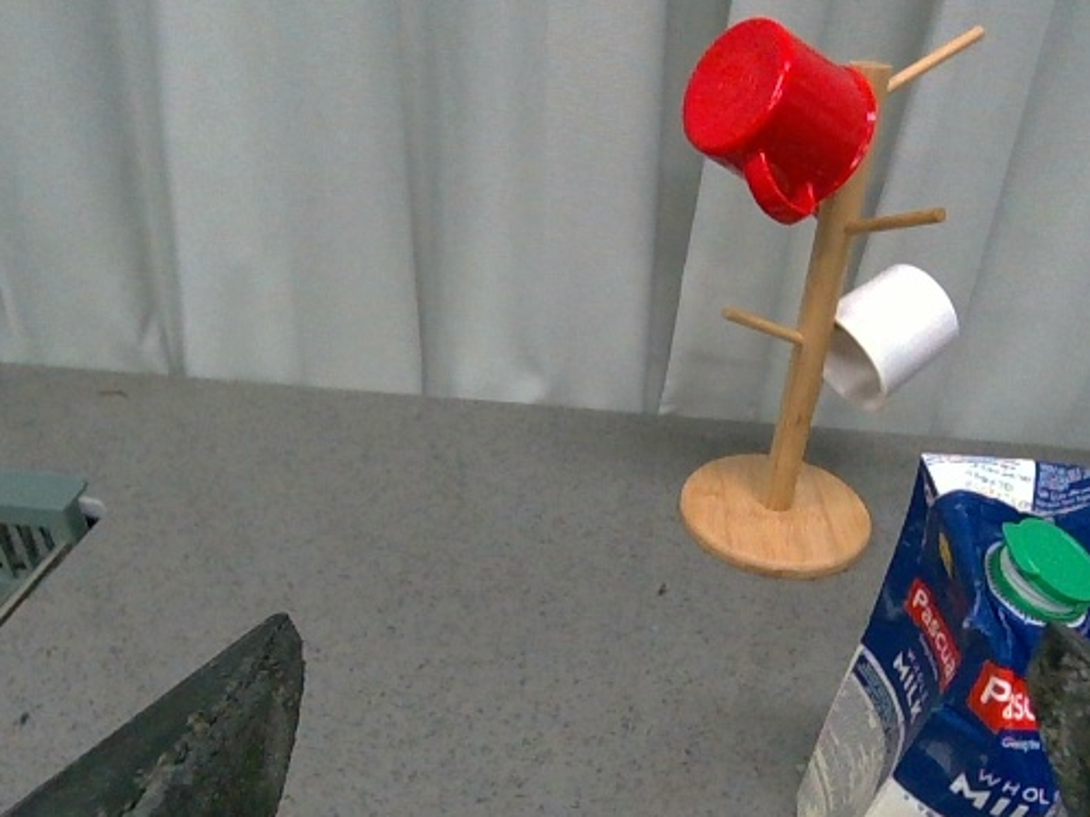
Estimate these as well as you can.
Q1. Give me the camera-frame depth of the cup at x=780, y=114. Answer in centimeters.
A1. 39.7 cm

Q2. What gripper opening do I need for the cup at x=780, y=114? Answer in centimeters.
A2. 6.6 cm

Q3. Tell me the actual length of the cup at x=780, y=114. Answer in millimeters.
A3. 93 mm

